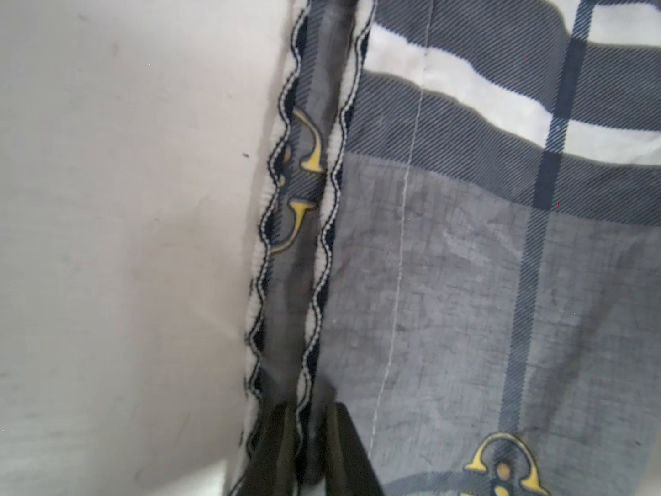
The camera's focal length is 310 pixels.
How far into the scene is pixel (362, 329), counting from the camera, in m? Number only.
0.10
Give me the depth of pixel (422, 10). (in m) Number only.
0.09
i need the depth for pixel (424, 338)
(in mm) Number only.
106
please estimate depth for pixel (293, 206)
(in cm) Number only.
9
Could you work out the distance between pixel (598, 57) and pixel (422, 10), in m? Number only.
0.07
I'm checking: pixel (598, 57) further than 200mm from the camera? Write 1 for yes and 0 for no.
0
